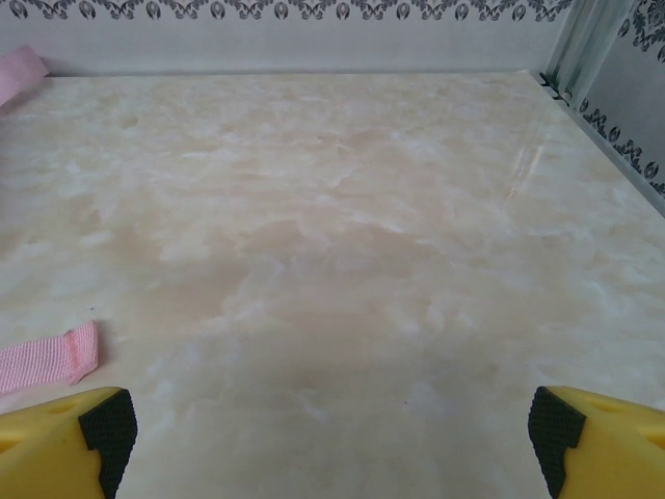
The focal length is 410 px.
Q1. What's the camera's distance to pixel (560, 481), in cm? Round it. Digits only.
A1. 8

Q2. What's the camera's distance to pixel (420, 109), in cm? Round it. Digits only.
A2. 35

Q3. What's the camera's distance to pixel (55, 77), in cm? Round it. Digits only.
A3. 37

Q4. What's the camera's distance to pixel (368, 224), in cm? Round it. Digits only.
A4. 25

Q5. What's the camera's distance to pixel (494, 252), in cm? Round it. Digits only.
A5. 24

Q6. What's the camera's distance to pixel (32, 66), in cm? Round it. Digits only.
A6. 37

